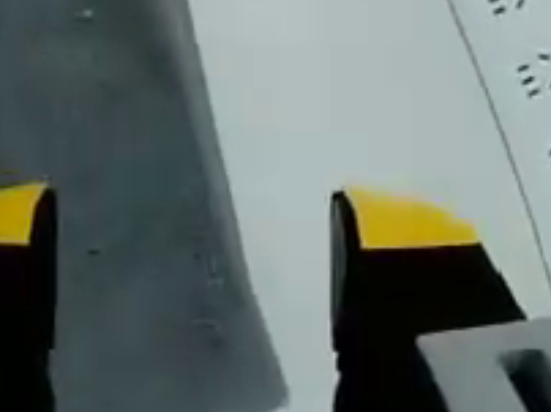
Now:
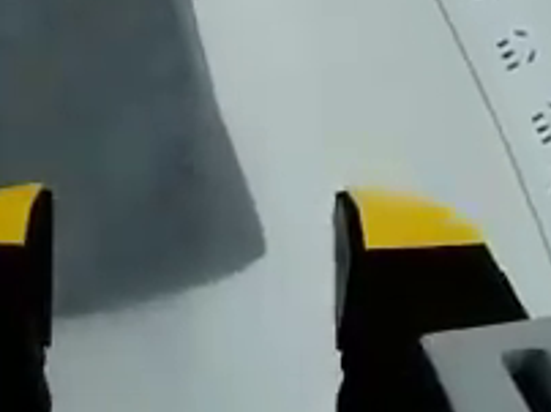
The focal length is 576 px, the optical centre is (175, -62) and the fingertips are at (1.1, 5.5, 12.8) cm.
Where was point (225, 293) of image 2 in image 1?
out of view
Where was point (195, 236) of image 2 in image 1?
[209, 380]
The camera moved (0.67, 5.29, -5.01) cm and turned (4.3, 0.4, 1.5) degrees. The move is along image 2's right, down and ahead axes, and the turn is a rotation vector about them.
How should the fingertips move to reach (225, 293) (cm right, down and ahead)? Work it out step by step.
In image 1: out of view, so can't triangulate
Depth by eye: about 18.6 cm
Right of the camera: about 1.9 cm
Down from the camera: about 13.4 cm
Offset = (right, down, depth) - fingertips = (1.9, 13.4, 18.6) - (1.1, 5.5, 12.8) = (0.8, 7.9, 5.8) cm
Between the fingers? no
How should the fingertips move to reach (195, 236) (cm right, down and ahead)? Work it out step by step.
In image 1: (209, 380)
Lens distortion: too large to triangulate
Depth by eye: about 19.7 cm
Right of the camera: about 0.8 cm
Down from the camera: about 11.3 cm
Offset = (right, down, depth) - fingertips = (0.8, 11.3, 19.7) - (1.1, 5.5, 12.8) = (-0.3, 5.8, 6.9) cm
Between the fingers? no
